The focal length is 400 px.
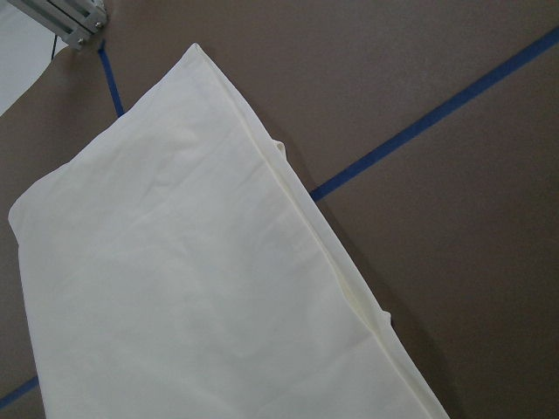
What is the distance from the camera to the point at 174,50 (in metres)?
0.458

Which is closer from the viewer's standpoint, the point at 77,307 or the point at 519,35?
the point at 519,35

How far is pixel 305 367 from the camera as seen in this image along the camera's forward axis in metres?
0.285

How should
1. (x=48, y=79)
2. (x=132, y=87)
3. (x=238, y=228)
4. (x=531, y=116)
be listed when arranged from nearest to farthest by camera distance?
(x=531, y=116)
(x=238, y=228)
(x=132, y=87)
(x=48, y=79)

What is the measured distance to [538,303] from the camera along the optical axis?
9.28 inches

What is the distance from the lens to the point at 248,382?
0.303m

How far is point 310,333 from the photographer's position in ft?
0.951

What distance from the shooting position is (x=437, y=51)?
1.012 ft

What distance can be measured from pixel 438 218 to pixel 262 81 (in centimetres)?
20.9

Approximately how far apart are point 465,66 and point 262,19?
208 millimetres

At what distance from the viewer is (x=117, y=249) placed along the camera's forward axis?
408 mm

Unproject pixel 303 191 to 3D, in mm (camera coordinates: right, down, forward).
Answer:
(19, -14, 327)

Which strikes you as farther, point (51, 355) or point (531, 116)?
point (51, 355)

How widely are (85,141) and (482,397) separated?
1.564ft

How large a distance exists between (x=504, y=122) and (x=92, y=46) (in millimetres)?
504

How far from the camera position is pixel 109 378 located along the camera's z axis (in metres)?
0.366

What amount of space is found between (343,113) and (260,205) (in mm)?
102

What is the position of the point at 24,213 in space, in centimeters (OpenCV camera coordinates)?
(-32.1, 0.6, 50.4)

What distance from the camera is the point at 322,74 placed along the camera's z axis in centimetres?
35.3

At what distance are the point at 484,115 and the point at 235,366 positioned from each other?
25.8cm

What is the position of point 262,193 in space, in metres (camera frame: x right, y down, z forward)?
(-0.015, -0.013, 0.345)

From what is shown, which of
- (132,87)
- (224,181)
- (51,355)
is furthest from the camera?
(132,87)
